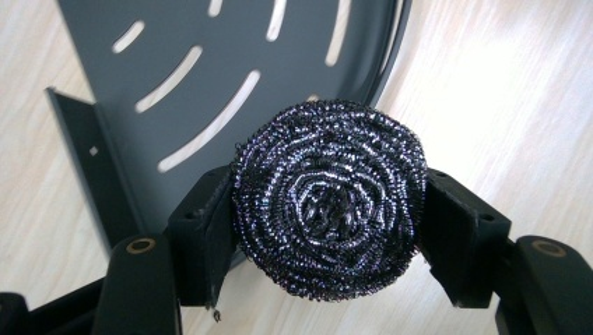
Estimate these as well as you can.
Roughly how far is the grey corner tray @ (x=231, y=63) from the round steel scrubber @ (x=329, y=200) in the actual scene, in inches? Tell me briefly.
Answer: 5.6 in or so.
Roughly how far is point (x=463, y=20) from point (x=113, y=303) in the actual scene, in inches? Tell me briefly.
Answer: 8.9 in or so.
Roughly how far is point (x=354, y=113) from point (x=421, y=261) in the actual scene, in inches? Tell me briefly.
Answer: 5.6 in or so.
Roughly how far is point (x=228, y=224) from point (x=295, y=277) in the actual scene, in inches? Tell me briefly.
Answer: 0.9 in or so.
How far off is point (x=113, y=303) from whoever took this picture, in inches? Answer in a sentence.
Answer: It's 2.0 in away.
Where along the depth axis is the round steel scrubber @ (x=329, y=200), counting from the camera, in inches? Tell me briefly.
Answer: Maybe 3.2 in.
